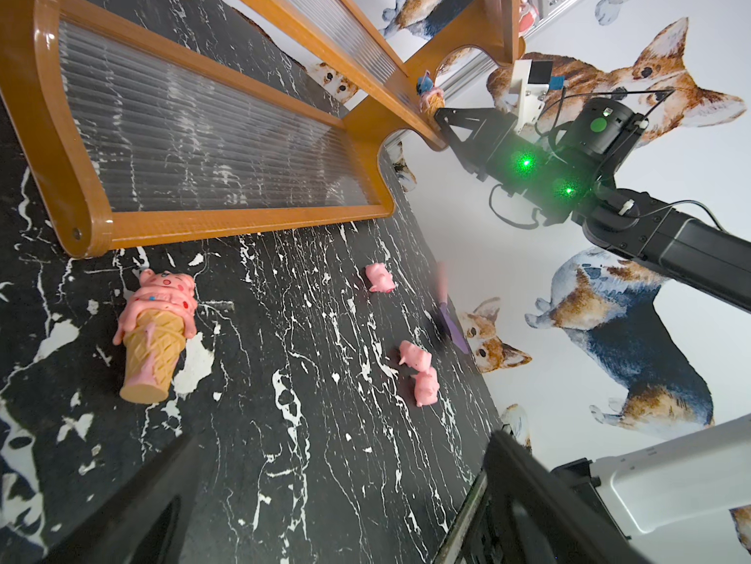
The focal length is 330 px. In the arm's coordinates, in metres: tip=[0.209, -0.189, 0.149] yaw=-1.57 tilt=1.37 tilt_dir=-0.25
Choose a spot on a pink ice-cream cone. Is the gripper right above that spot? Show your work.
Pink ice-cream cone: pixel (155, 333)
Where the gripper would land: (120, 514)
Gap right in the image ≈ -0.030 m, ignoring height (the point only appears right of the landing spot because of the viewpoint)
Gap up in the image ≈ 0.066 m
Image right, in the arm's axes = (cos(yaw), sin(yaw)) = (cos(-1.57), sin(-1.57)) = (0.001, -1.000)
Image up, in the arm's axes = (-sin(yaw), cos(yaw)) = (1.000, 0.001)
Move = gap right × image right + gap up × image up = -0.030 × (0.001, -1.000) + 0.066 × (1.000, 0.001) = (0.066, 0.030) m
New position = tip + move = (0.209, -0.189) + (0.066, 0.030) = (0.275, -0.159) m
Distance to move = √(0.066² + 0.030²) = 0.072 m
Lined up (within 0.02 m)? 0.072 ≥ 0.02, so no
